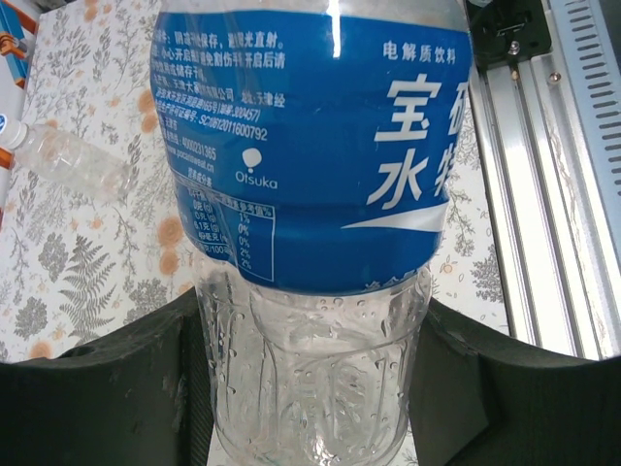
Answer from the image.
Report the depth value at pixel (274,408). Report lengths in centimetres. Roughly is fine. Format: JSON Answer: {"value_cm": 10}
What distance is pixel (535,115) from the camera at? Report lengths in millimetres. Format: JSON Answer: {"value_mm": 375}
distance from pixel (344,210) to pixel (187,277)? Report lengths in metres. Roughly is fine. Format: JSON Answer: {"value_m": 0.43}
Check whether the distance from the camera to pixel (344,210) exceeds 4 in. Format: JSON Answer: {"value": false}
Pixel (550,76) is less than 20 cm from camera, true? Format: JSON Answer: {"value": false}
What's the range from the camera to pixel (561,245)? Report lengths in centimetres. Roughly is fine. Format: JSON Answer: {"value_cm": 34}
